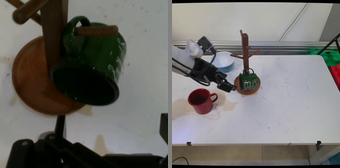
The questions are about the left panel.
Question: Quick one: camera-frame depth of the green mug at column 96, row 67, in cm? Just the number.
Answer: 23.0

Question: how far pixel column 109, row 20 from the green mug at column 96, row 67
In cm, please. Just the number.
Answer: 22.9

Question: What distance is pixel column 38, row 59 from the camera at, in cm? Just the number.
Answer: 36.7

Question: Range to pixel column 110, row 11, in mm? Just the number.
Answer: 436

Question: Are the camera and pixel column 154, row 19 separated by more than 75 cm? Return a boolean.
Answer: false

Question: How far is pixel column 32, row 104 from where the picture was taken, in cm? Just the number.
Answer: 33.7

